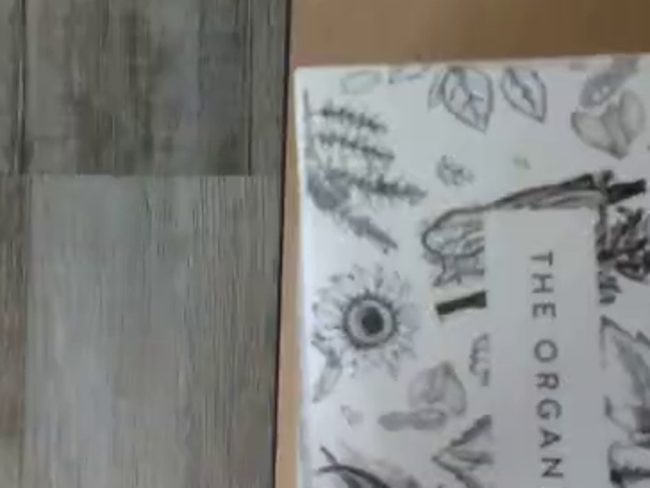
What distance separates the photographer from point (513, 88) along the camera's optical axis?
5.71 inches

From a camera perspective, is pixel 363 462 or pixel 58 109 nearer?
pixel 363 462

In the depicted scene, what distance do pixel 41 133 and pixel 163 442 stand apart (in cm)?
12.3

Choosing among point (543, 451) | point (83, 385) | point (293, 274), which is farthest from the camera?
point (83, 385)

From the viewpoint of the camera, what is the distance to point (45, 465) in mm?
399

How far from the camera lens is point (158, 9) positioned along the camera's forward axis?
406 mm

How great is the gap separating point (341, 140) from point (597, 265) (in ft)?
0.124

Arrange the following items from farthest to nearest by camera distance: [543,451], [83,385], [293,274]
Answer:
[83,385] > [293,274] > [543,451]

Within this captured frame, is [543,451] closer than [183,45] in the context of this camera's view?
Yes

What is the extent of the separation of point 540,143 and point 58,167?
29.0 cm

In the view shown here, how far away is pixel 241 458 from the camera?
399 millimetres

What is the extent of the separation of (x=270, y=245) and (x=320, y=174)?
25.7cm

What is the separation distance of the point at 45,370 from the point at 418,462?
28.4 centimetres

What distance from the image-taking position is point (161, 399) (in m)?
0.400

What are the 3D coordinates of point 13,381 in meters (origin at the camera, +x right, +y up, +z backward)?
(-0.114, -0.050, -0.400)

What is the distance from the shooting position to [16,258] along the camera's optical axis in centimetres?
40.2

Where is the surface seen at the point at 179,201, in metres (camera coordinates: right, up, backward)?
(-0.055, 0.016, -0.403)

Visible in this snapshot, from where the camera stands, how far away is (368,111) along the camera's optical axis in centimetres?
14.6

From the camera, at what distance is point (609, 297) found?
0.462ft

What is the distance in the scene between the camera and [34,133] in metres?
0.404

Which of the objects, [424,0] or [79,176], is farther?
[79,176]

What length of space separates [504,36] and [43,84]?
178 millimetres

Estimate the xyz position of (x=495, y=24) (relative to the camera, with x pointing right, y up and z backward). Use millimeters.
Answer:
(53, 68, -329)
